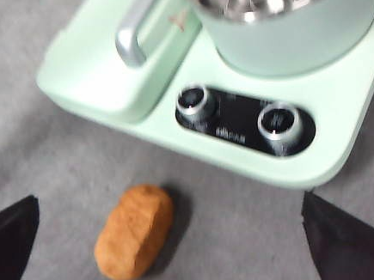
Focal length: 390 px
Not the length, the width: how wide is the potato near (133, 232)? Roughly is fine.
2 inches.
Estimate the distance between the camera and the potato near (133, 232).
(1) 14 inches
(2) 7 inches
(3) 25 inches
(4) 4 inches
1
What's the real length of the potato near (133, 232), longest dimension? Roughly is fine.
4 inches.
